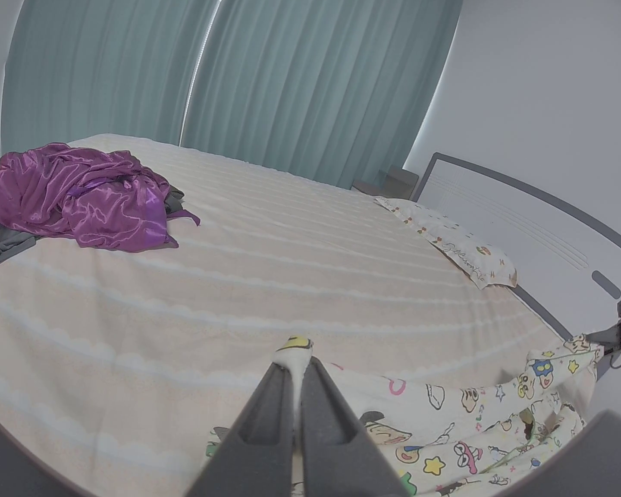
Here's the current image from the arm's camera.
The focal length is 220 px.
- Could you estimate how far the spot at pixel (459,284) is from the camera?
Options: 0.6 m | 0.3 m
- 0.6 m
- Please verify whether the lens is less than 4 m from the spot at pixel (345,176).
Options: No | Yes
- Yes
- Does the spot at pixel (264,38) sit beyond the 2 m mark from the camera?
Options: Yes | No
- No
